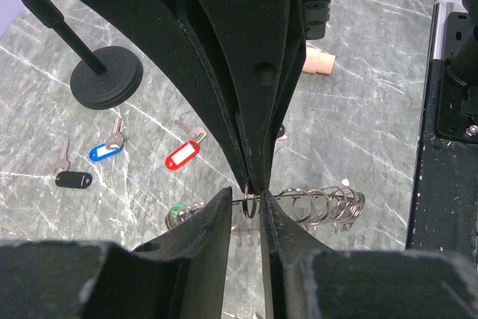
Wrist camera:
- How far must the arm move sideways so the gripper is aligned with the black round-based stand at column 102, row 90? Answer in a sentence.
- With respect to the gripper tips, the lateral displacement of the black round-based stand at column 102, row 90 is 22.3 cm to the left.
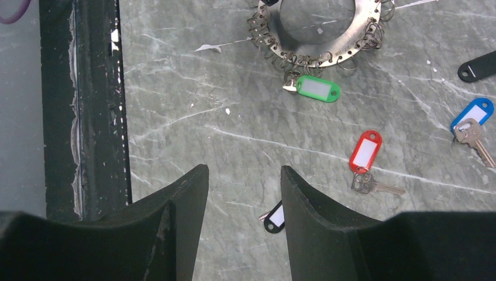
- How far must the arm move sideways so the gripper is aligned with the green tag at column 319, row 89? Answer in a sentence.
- With respect to the gripper tips, the lateral displacement of the green tag at column 319, row 89 is 8.0 cm to the right.
